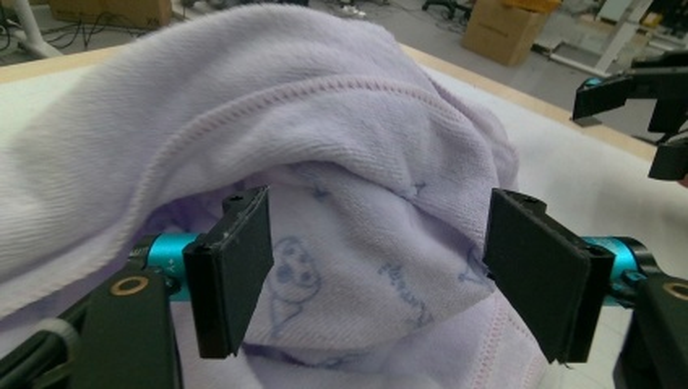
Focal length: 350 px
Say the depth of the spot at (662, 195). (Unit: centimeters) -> Roughly 31 centimeters
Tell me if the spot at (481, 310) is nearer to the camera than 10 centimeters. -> No
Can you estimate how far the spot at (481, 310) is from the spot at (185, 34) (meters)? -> Roughly 0.18 meters
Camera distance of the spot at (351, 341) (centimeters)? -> Roughly 12 centimeters
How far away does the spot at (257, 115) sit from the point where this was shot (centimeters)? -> Roughly 10 centimeters
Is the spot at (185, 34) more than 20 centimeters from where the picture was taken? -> No
